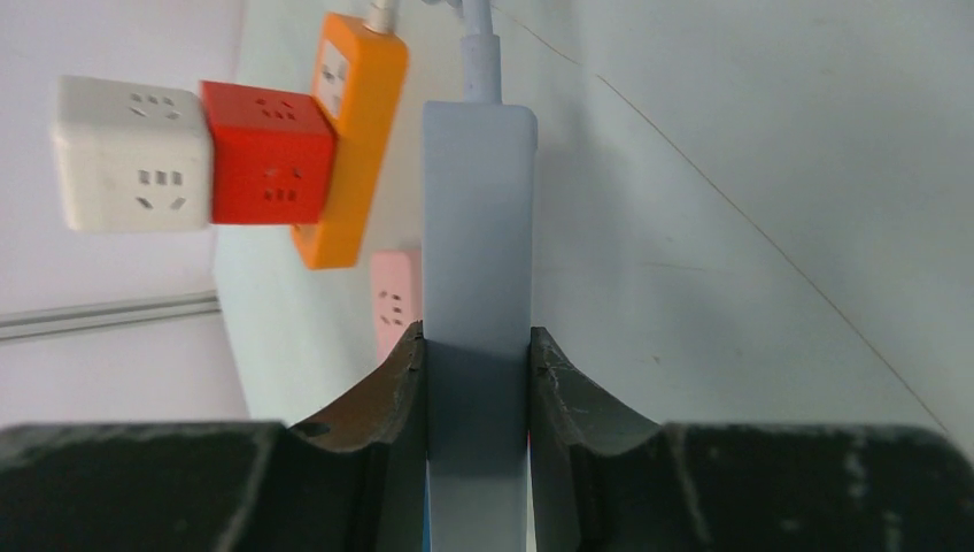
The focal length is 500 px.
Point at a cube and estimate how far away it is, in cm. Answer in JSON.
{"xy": [272, 132], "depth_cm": 25.2}
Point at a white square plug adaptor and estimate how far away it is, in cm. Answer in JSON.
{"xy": [130, 132], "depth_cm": 21.6}
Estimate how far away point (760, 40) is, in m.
0.134
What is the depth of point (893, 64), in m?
0.113
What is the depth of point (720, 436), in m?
0.034
